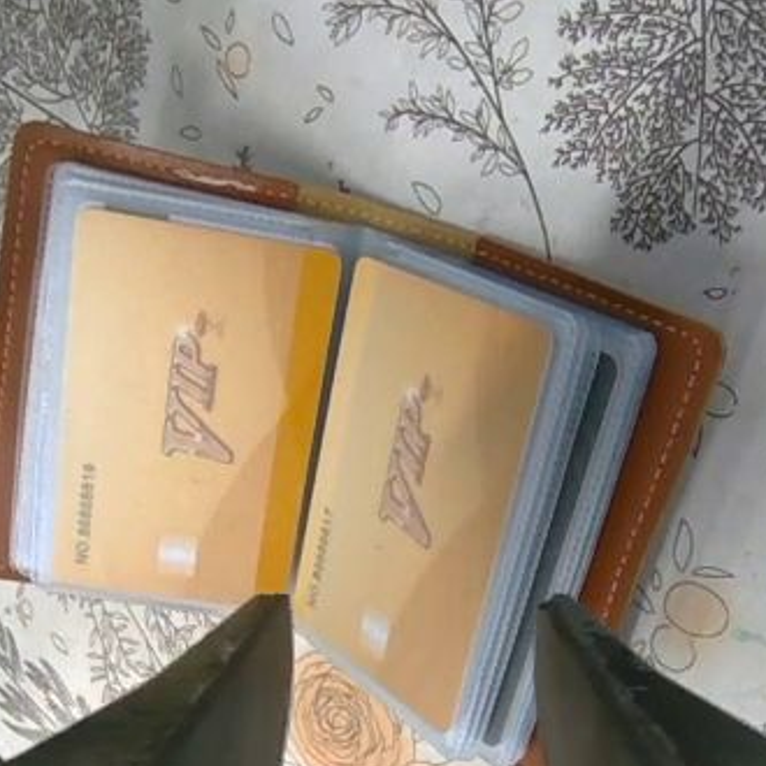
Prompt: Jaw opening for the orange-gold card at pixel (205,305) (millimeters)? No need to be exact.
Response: 54 mm

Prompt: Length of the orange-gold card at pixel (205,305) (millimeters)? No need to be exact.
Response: 84 mm

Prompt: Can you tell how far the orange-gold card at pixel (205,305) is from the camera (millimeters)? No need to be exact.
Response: 211 mm

